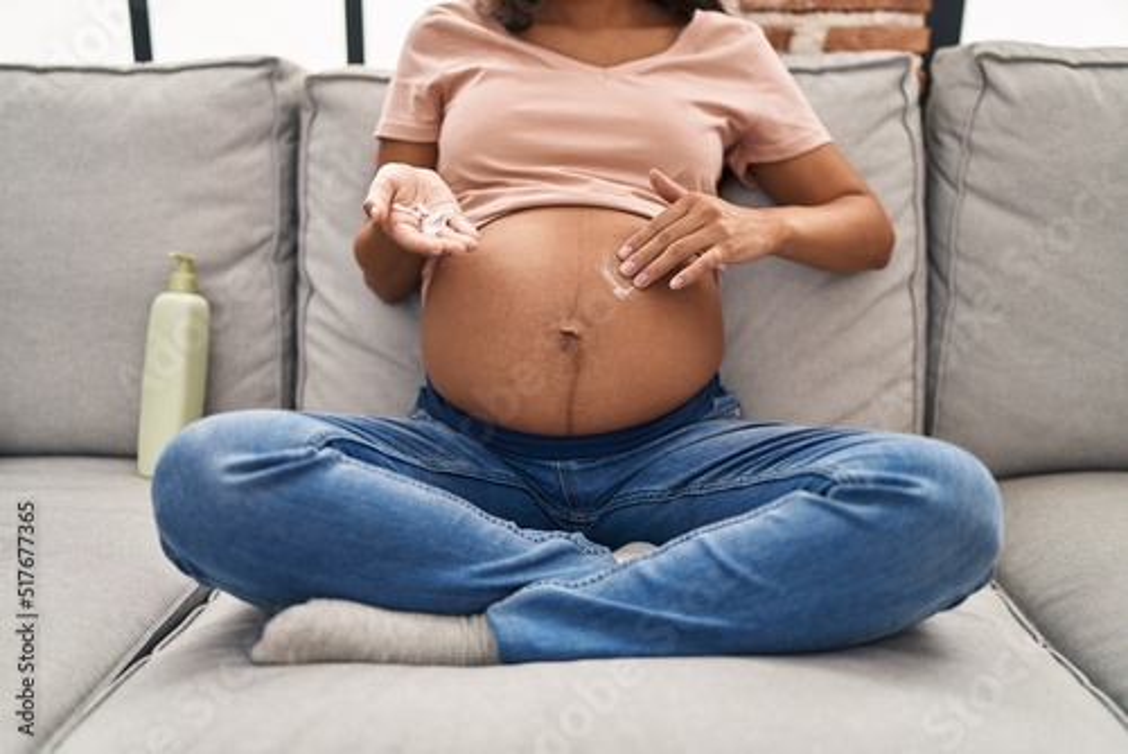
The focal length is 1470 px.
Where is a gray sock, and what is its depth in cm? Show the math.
Position in the image: (373, 637)
Edges: (262, 633), (495, 642)
Span in the image = √((495 - 262)² + (642 - 633)²) = 233 px
Physical span ≈ 17.6 cm
Distance = focal length · physical span / span in the image = 1470 · 17.6 / 233 = 111.0 cm
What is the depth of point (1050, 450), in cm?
154.4
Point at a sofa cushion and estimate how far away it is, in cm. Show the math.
Position in the image: (763, 299)
Edges: (303, 267), (921, 272)
Span in the image = √((921 - 303)² + (272 - 267)²) = 618 px
Physical span ≈ 65.6 cm
Distance = focal length · physical span / span in the image = 1470 · 65.6 / 618 = 156.0 cm
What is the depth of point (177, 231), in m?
1.59
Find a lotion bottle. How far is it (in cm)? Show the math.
Position in the image: (172, 364)
Edges: (152, 475), (190, 258)
Span in the image = √((190 - 152)² + (475 - 258)²) = 220 px
Physical span ≈ 23.1 cm
Distance = focal length · physical span / span in the image = 1470 · 23.1 / 220 = 154.3 cm
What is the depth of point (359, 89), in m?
1.61
